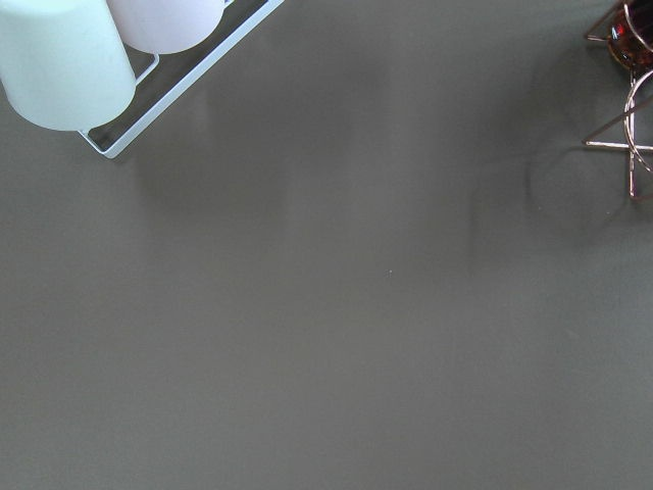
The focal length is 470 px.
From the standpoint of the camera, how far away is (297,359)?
1.200 feet

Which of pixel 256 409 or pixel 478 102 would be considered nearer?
pixel 256 409

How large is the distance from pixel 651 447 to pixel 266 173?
36.5 cm

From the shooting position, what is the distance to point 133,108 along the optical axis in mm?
382

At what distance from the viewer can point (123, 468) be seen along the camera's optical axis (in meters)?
0.358

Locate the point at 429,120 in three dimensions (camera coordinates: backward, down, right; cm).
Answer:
(-38.3, -10.2, 8.2)

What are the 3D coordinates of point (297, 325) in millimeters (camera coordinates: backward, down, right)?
(-368, 60, -23)

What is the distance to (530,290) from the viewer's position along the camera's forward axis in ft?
1.219

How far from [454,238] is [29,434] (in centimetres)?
36.0

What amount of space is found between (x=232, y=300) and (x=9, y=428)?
7.65 inches

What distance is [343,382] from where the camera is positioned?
36.4cm

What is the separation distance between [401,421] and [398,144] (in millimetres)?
216

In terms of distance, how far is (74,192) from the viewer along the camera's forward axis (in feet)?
1.234

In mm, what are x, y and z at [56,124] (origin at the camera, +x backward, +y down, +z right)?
(-284, -74, -162)

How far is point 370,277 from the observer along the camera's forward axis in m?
0.372

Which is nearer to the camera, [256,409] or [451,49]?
[256,409]

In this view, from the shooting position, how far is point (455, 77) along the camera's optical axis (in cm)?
38.7

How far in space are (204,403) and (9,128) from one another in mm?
270

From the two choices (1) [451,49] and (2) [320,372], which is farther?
(1) [451,49]

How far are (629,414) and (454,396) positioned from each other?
13.5cm

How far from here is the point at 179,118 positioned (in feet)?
1.255
